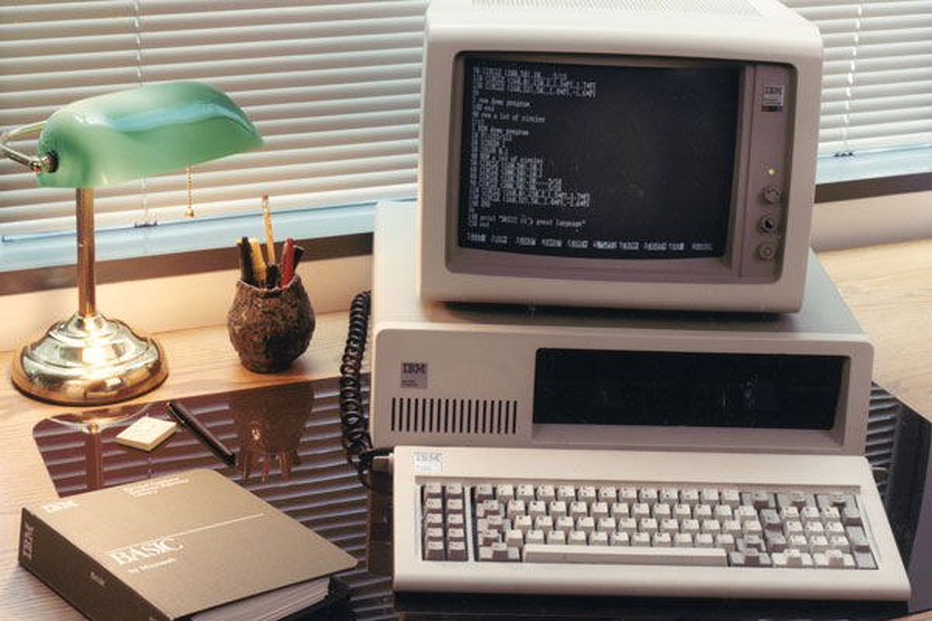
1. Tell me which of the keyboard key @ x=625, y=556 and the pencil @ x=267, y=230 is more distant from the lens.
The more distant is the pencil.
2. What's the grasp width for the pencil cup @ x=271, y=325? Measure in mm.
The pencil cup @ x=271, y=325: about 99 mm.
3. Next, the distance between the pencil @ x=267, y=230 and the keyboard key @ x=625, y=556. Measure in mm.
Best guess: 661 mm.
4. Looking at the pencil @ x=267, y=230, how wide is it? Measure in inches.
Just about 0.2 in.
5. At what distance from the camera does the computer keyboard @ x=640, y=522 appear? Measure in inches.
78.7 in.
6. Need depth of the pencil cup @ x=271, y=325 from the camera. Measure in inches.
The camera is 92.1 in from the pencil cup @ x=271, y=325.
